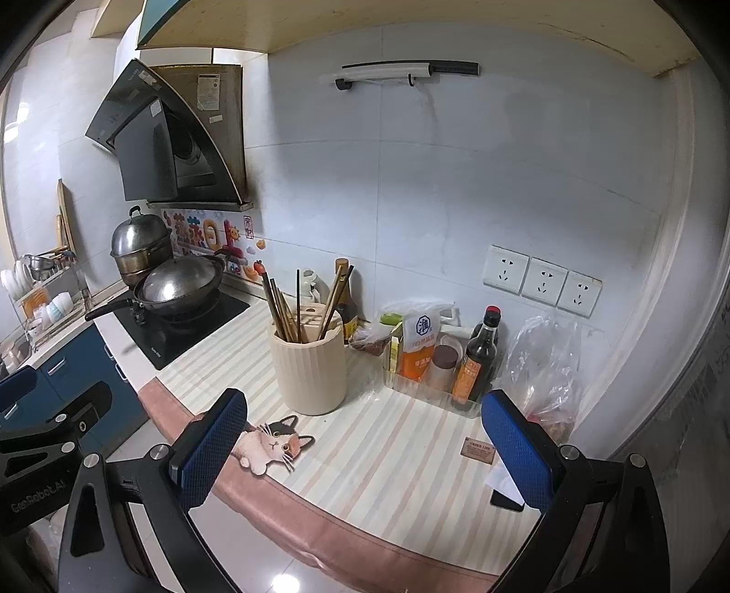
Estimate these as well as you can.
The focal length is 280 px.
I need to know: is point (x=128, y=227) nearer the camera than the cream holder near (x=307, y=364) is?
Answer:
No.
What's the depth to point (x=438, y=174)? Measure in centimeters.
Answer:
Maybe 53.2cm.
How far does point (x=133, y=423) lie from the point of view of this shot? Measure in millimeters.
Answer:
Approximately 1110mm.
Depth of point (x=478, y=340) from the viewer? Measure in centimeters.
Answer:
That's 53.0cm.
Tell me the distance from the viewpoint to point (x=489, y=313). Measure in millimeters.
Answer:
The depth is 495mm.
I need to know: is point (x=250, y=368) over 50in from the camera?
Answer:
No.
